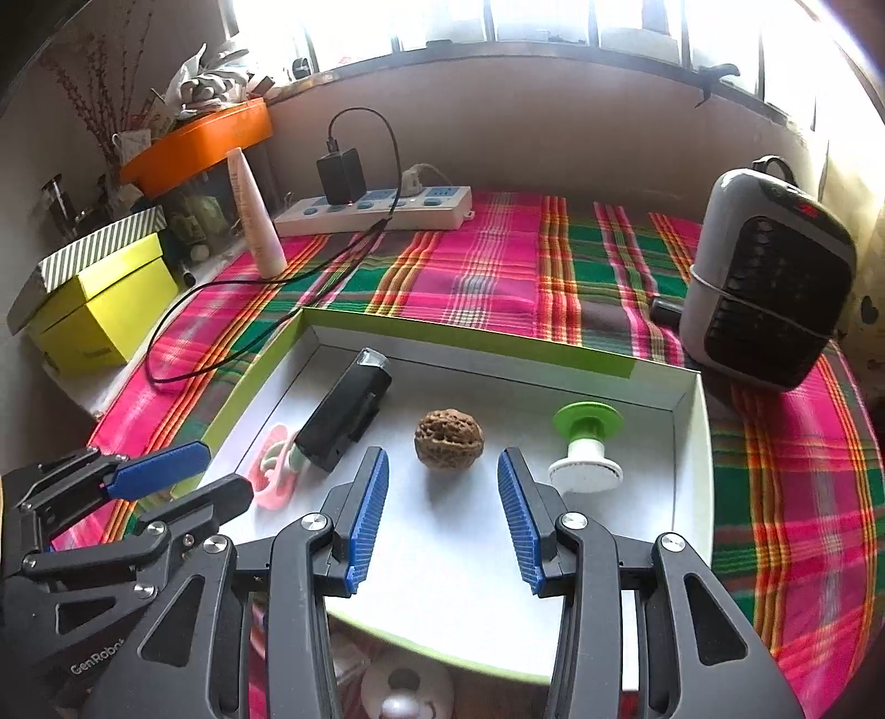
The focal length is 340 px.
Question: When rendering a z-buffer whose values increase with distance from the camera, which has the larger value, the walnut or the power strip?
a: the walnut
b: the power strip
Answer: b

Question: If the spool tows the power strip behind it, which way is the pair heading in the image, right or left?
a: left
b: right
Answer: b

Question: In a mirror-image copy of this picture, where would the pink clip be relative to the walnut: right or left?
a: left
b: right
Answer: b

Question: Which side edge, right or left, could the pink clip reach with the shorter sideways trip?
a: right
b: left
Answer: b

Question: If a scanner bar swept this photo starting at its right side, which would it pass over sooner, the walnut or the spool?
a: the spool
b: the walnut
Answer: a

Question: Using top-left origin pixel coordinates, which of the power strip or the spool has the maximum vertical coordinate?
a: the power strip
b: the spool
Answer: b

